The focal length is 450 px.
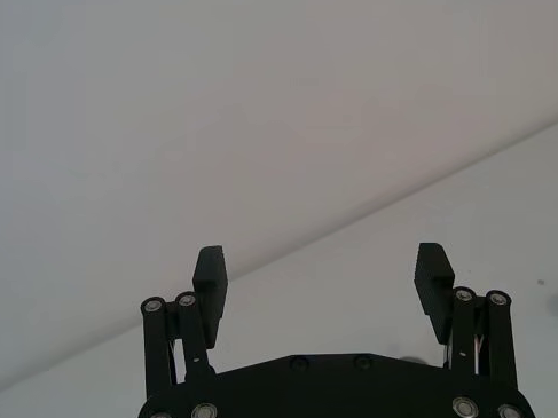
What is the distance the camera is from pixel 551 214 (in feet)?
1.23

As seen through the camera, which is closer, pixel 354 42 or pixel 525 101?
pixel 354 42

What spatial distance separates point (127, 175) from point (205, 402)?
0.29m

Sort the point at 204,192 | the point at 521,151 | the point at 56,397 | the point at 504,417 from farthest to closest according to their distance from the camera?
the point at 521,151 → the point at 204,192 → the point at 56,397 → the point at 504,417

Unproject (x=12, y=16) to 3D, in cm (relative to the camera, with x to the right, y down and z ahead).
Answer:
(-16.9, -12.2, 29.3)

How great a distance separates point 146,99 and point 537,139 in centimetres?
42.6

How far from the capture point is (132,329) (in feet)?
1.22

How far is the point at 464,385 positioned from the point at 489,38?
1.561 feet

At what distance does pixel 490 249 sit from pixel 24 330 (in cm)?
37.4

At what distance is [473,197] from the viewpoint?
16.64 inches

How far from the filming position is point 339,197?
0.46 m

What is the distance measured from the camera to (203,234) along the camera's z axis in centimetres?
41.0

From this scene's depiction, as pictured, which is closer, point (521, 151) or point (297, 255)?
point (297, 255)

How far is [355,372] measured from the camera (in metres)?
0.11

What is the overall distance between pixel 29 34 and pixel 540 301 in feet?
1.25

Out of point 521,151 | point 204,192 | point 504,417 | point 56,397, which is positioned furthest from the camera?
point 521,151

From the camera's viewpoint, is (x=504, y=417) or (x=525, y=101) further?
(x=525, y=101)

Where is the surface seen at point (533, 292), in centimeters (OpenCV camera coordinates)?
(17.6, 5.8, 30.2)

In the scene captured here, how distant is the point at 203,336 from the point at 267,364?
1.26 inches

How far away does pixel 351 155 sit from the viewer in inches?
17.75

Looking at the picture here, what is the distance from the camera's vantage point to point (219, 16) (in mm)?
348

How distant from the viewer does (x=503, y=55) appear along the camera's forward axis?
1.613 feet

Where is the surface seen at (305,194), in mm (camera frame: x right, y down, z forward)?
(26, -15, 442)
